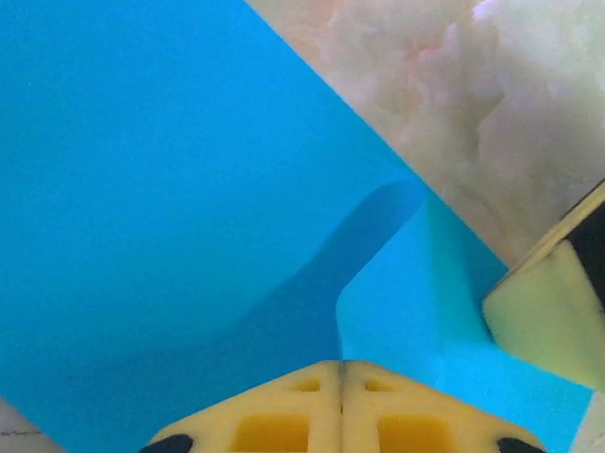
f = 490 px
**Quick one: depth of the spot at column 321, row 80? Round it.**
In this image, the depth of the spot at column 321, row 80 is roughly 13 centimeters.

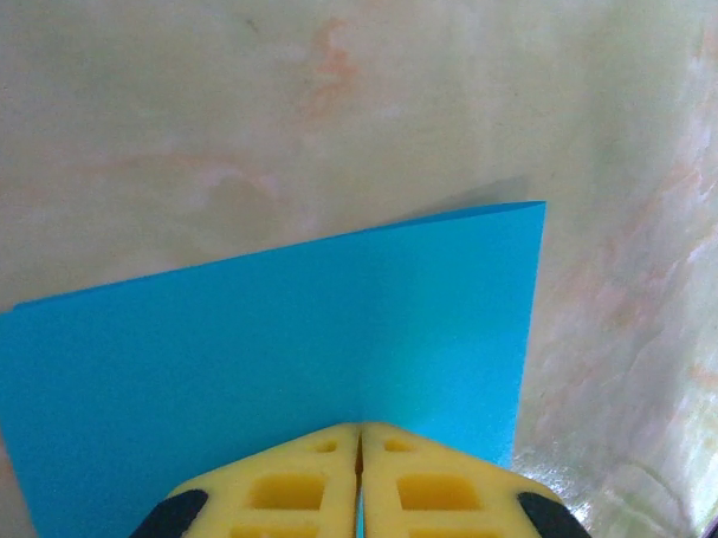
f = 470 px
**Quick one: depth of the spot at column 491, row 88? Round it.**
In this image, the depth of the spot at column 491, row 88 is roughly 9 centimeters.

